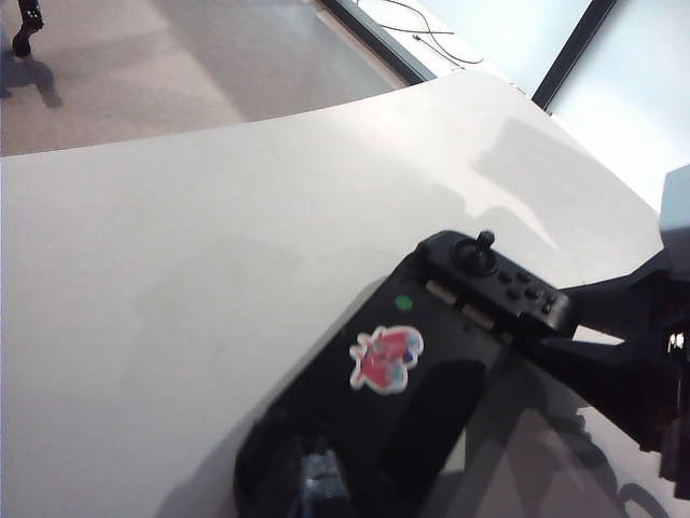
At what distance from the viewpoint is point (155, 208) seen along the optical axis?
0.32 meters

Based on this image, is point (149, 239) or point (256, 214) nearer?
point (149, 239)

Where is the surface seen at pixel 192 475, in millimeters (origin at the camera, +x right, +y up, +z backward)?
(-75, -99, -228)

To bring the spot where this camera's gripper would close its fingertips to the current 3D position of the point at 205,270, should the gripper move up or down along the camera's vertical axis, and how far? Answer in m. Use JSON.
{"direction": "up", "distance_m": 0.032}

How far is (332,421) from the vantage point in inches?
9.16

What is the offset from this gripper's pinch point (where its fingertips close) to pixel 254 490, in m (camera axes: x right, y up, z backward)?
(-0.033, -0.060, -0.115)

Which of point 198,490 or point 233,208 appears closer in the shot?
point 198,490

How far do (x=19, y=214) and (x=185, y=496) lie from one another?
189 mm

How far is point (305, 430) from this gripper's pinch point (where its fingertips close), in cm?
13.9

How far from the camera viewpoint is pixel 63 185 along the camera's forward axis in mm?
307

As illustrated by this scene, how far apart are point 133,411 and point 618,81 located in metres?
1.41

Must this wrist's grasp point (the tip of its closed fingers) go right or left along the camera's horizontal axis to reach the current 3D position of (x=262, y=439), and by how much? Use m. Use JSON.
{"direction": "left", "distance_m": 0.032}

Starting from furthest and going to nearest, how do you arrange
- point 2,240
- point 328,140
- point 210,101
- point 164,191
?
1. point 210,101
2. point 328,140
3. point 164,191
4. point 2,240

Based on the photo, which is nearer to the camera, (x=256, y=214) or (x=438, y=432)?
(x=438, y=432)

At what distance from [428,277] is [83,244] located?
206mm

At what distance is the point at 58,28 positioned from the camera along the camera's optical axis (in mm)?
1545

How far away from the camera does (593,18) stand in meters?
1.26

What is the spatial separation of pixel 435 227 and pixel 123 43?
160.2cm

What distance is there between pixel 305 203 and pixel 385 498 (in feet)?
0.68

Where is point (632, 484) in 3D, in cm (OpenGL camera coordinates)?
(16.2, -13.1, -28.7)

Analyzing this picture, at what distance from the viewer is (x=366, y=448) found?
0.23m

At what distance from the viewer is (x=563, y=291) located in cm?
31.9

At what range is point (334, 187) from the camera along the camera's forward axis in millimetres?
376

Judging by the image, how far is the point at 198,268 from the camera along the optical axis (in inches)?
11.70

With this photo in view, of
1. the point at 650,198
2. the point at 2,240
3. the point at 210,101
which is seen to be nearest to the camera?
the point at 2,240

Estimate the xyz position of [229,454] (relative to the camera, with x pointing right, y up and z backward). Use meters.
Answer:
(-0.060, -0.094, -0.237)

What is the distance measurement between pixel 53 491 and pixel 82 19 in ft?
5.98
